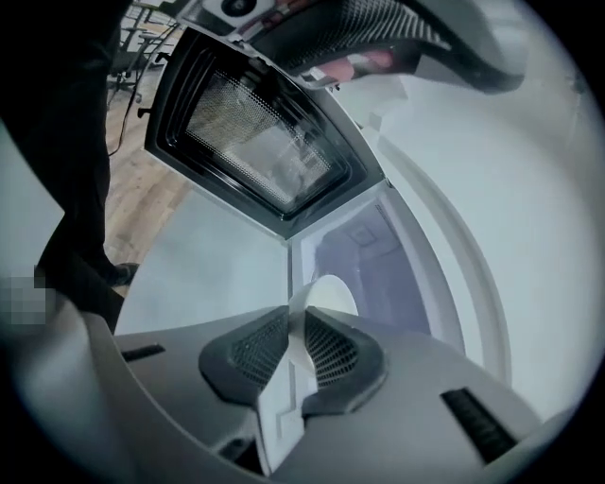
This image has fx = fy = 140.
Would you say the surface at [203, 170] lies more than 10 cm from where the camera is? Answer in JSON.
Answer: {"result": true}
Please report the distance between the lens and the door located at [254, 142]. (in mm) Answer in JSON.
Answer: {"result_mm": 174}
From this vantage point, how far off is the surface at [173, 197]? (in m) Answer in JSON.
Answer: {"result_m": 0.178}
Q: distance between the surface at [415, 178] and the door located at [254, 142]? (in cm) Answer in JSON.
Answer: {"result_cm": 166.8}
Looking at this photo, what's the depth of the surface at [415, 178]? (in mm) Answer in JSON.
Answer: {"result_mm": 1176}
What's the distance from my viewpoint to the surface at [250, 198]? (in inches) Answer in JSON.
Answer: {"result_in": 9.5}
